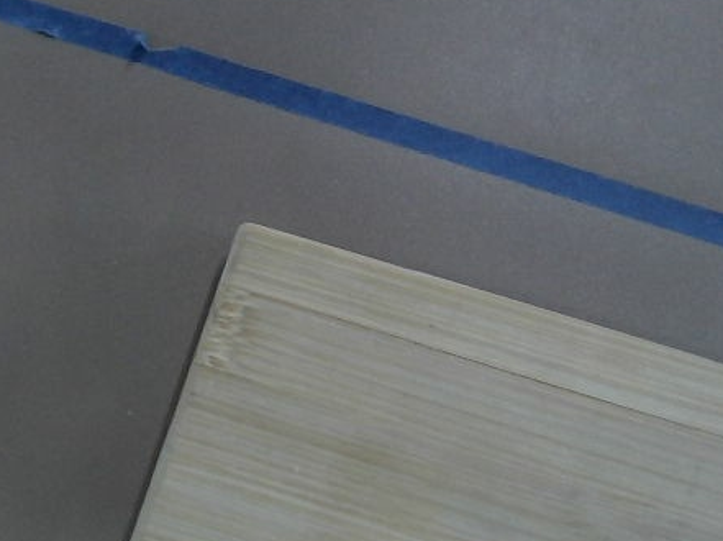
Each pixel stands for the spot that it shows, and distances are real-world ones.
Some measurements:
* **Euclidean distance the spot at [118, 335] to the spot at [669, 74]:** 0.188 m
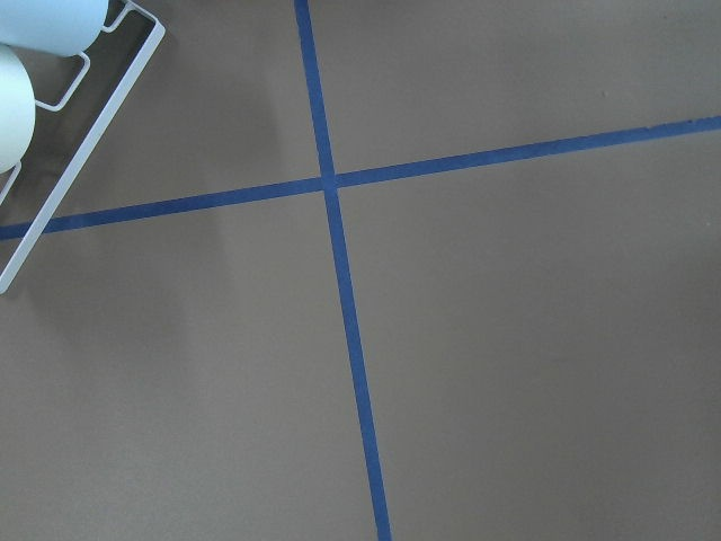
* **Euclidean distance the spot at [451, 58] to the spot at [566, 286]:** 0.185 m
